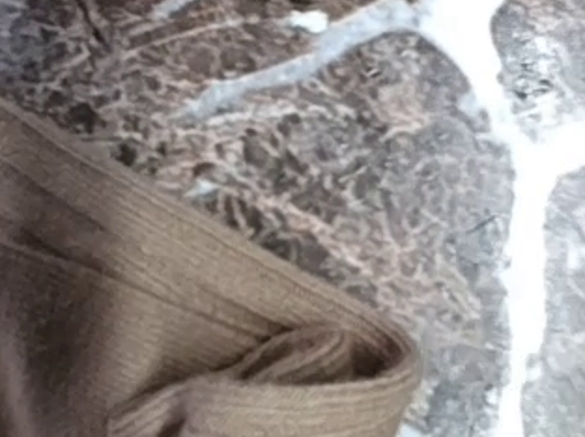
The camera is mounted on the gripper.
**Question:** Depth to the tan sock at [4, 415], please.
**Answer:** about 0.081 metres

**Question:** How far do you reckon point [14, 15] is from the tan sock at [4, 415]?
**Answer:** about 0.062 metres

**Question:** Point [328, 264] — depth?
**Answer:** about 0.093 metres

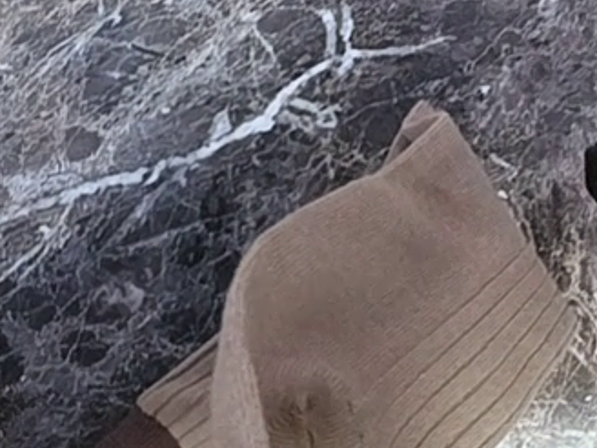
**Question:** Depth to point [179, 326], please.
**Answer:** about 0.231 metres

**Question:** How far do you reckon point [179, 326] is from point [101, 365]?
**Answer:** about 0.035 metres

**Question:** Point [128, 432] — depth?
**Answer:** about 0.218 metres

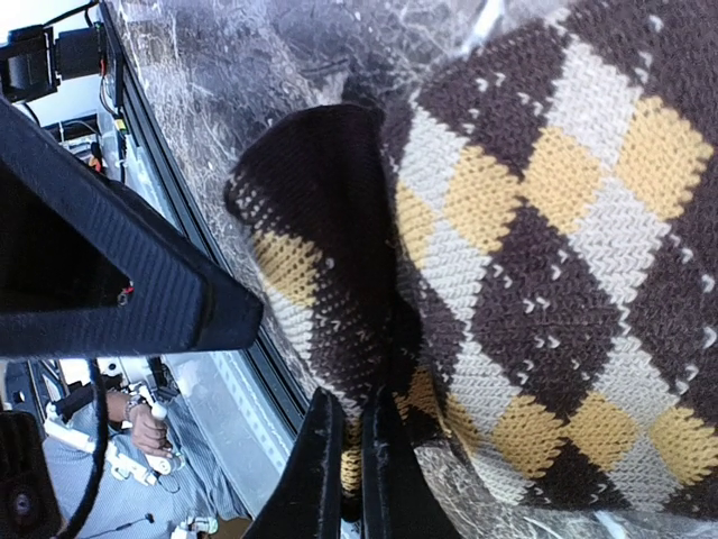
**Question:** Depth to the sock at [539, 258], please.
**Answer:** about 0.052 metres

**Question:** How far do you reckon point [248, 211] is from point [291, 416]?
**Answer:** about 0.158 metres

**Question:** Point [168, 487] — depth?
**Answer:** about 0.863 metres

